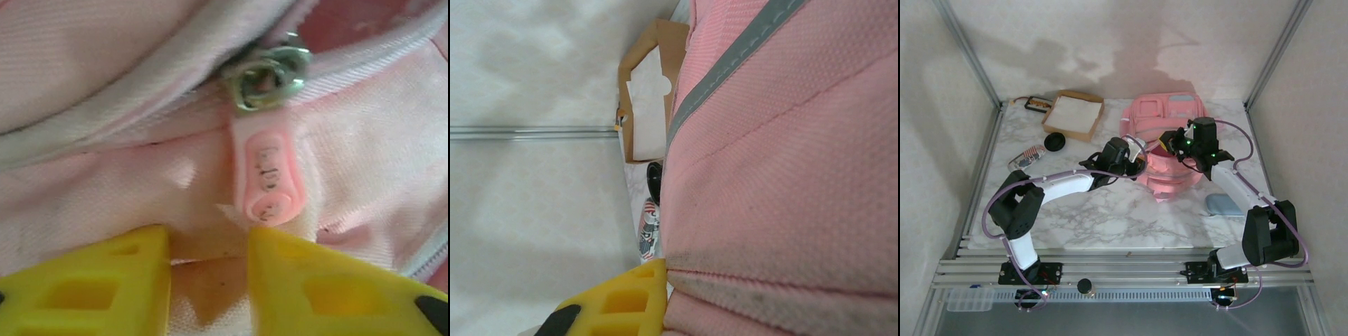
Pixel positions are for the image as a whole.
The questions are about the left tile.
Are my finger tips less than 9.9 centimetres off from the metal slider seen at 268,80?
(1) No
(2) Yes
(2)

